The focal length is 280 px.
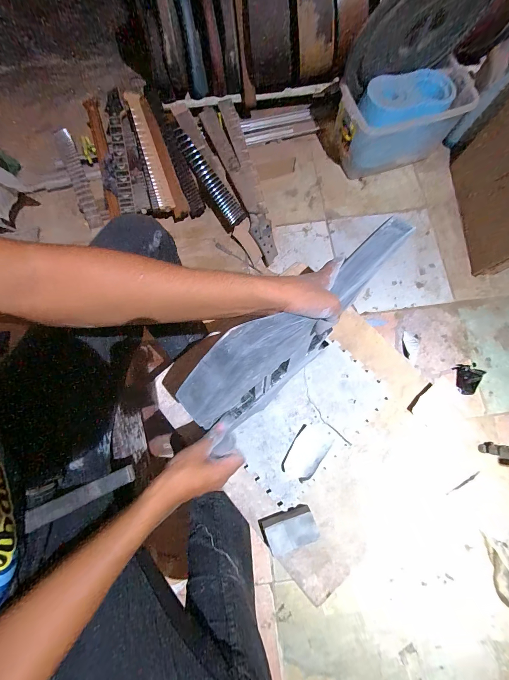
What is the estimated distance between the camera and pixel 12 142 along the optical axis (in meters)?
1.119

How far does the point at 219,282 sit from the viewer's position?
286 mm

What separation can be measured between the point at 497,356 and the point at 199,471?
1.113 m

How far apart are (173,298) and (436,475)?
41.21 inches

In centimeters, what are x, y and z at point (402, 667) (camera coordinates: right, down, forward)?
(41.4, 92.2, 81.2)

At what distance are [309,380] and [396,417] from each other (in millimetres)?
182

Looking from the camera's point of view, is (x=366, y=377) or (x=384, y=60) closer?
(x=366, y=377)

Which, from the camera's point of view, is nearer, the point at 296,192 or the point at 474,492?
the point at 474,492

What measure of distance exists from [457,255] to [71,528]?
53.27 inches

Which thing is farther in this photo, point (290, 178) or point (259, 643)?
point (290, 178)

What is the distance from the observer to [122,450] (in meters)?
0.501

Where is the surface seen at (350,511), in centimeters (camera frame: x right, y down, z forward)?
(17.6, 31.8, 52.9)

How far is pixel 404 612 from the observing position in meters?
0.838

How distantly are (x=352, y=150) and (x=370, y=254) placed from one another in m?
0.905

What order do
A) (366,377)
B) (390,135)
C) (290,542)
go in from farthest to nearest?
1. (390,135)
2. (366,377)
3. (290,542)

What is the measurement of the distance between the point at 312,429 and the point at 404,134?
1.071m

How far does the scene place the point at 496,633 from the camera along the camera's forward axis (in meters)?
0.837

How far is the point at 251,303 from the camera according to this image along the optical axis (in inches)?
12.16

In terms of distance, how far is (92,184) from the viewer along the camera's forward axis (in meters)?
0.991

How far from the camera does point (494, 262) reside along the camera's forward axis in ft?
3.144

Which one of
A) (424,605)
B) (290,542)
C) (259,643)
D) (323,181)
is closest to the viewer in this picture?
(259,643)

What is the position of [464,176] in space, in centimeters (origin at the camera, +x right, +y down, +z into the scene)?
(78.3, -61.6, 108.0)

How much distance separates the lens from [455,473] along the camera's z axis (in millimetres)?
922
